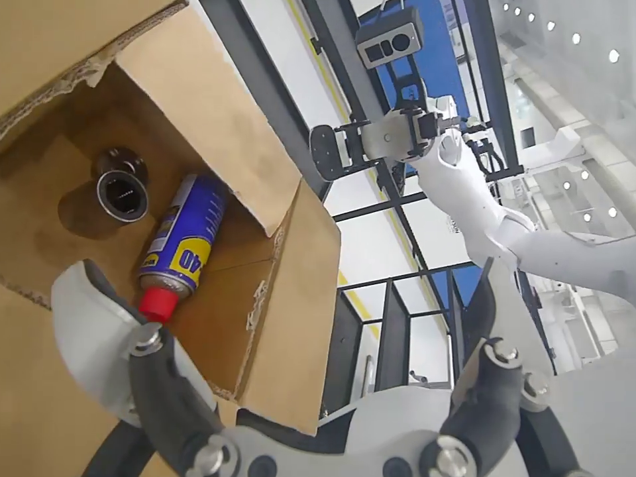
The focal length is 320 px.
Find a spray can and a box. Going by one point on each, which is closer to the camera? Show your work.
Spray can: at (178, 253), depth ~ 34.3 cm
Box: at (87, 53), depth ~ 20.2 cm
Depths: 20.2 < 34.3
Closer: box
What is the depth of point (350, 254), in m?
2.616
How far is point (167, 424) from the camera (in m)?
0.061
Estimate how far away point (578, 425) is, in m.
0.331
